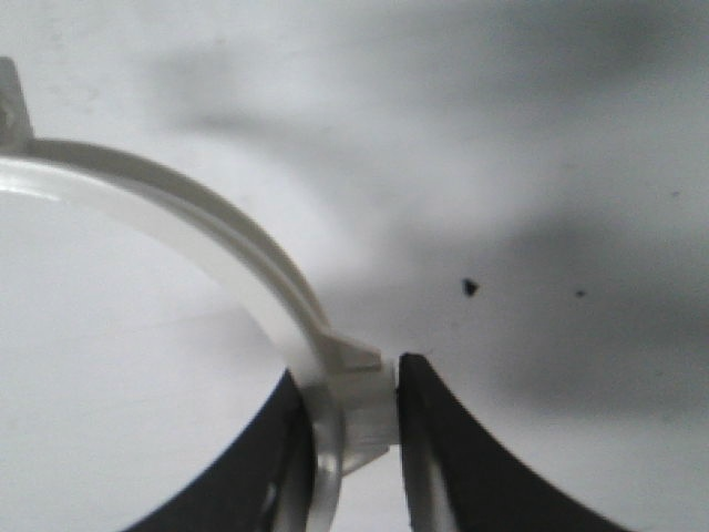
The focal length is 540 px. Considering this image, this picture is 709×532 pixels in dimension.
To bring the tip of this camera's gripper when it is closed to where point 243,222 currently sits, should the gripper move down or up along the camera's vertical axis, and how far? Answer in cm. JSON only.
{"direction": "up", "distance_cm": 3.9}

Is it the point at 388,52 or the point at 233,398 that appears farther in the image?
the point at 233,398

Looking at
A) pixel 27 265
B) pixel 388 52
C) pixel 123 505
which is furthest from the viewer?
pixel 123 505

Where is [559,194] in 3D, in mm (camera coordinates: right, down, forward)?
(58, -16, 151)

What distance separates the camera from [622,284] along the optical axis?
6.15 inches

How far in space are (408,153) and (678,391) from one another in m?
0.107

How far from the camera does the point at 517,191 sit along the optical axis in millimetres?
152

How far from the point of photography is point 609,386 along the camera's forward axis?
16.5cm

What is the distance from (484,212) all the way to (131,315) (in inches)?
4.41

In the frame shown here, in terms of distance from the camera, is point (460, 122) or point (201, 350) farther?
point (201, 350)

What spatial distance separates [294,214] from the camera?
159 mm

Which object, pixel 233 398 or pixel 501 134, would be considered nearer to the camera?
pixel 501 134

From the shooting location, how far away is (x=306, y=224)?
15.9 cm

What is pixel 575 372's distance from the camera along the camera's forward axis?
0.539 feet

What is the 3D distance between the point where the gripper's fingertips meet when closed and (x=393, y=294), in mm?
51

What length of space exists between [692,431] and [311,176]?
13.8cm

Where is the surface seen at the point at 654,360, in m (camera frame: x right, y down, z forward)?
(0.089, 0.032, 0.161)

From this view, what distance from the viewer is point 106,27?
14.9cm

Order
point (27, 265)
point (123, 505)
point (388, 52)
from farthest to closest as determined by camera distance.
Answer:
point (123, 505) > point (27, 265) > point (388, 52)

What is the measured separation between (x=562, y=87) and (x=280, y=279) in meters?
0.093

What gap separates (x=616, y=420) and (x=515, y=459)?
4.40 inches

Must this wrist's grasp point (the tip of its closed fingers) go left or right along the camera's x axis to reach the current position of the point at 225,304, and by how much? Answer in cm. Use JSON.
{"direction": "left", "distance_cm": 4.2}

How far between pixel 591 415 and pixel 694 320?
0.040 m

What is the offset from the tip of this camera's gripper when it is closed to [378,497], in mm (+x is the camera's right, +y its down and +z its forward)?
(6, 48, 64)

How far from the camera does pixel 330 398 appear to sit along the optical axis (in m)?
0.096

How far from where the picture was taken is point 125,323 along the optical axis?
172 millimetres

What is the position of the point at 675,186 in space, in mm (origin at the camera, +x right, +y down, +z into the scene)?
(87, -18, 148)
